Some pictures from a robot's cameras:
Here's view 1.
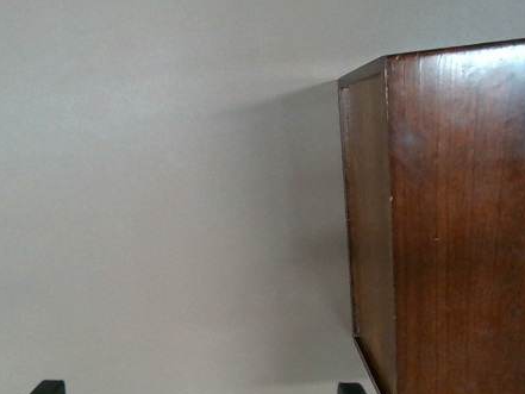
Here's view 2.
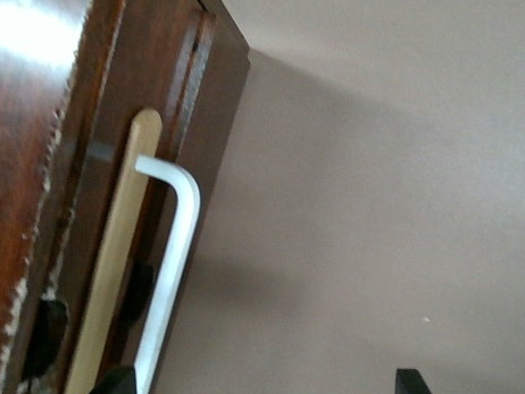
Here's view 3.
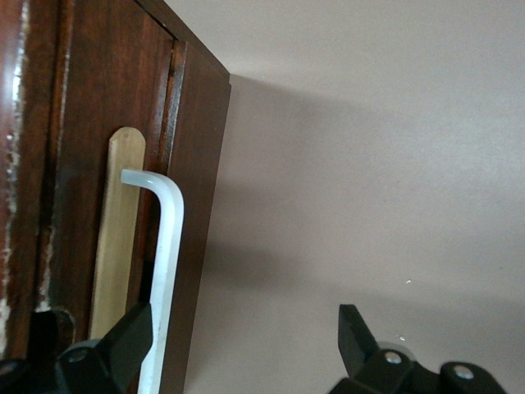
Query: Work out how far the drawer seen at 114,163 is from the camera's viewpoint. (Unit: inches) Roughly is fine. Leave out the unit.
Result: 6
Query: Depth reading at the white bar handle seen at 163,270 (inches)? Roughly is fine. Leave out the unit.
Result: 6
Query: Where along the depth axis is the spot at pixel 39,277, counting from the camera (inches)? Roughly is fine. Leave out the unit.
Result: 5
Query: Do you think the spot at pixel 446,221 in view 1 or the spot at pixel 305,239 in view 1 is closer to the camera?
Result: spot at pixel 446,221 in view 1
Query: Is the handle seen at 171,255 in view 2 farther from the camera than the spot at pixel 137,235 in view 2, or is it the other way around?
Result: spot at pixel 137,235 in view 2
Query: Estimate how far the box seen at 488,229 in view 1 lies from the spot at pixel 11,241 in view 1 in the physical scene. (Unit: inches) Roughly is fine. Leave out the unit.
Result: 23
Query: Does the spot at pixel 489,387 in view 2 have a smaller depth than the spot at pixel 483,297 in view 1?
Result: Yes
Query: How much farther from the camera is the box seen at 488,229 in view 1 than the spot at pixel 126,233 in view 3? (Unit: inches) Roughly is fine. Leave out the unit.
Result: 9
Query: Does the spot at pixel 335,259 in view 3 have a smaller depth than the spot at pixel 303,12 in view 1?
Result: Yes
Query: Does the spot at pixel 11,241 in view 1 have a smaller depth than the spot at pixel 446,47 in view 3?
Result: No
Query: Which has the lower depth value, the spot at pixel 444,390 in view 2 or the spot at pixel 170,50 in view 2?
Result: spot at pixel 170,50 in view 2
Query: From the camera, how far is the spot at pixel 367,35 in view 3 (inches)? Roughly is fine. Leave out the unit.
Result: 11
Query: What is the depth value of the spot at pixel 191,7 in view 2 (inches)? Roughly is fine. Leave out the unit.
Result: 9
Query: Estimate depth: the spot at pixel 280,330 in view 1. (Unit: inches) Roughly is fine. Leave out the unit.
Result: 25
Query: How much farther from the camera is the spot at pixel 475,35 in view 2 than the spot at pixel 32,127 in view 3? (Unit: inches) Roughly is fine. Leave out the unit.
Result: 8
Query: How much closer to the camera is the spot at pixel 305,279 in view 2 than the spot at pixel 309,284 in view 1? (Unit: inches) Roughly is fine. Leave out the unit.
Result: 11
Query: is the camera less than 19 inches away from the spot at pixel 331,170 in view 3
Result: Yes
